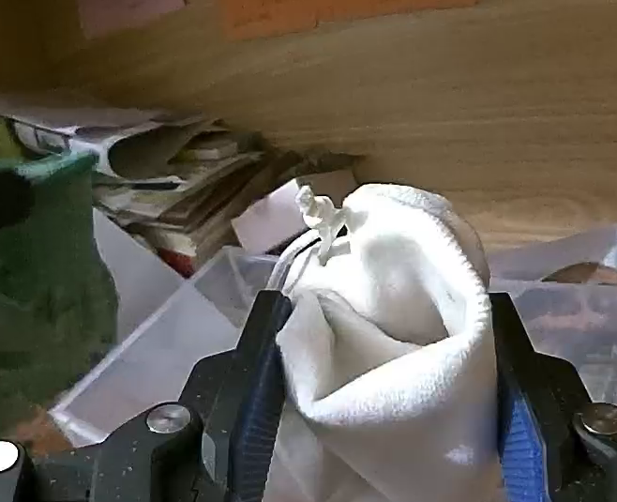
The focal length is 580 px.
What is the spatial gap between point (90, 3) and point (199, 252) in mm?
272

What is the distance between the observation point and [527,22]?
0.303 metres

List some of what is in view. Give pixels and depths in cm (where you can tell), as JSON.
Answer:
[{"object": "white drawstring pouch", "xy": [392, 327], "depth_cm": 11.8}, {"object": "clear plastic box", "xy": [167, 346]}]

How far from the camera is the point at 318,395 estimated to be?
0.104m

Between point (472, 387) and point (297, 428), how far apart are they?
0.111 ft

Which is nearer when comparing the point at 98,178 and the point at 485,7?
the point at 485,7

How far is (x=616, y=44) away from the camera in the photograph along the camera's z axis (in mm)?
281

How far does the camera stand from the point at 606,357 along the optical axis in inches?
11.50

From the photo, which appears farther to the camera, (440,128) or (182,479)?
(440,128)

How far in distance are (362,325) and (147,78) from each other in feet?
1.451

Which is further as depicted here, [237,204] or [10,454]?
[237,204]

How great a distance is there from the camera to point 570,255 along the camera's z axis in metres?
0.360

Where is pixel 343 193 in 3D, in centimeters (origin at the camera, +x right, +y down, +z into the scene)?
(2.5, -4.2, 41.9)

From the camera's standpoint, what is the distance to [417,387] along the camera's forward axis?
0.319 feet

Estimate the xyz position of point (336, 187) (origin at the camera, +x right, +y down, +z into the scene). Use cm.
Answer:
(2.0, -4.5, 41.0)

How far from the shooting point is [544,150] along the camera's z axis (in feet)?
1.127

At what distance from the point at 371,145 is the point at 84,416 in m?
0.267

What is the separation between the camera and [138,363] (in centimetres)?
31.1
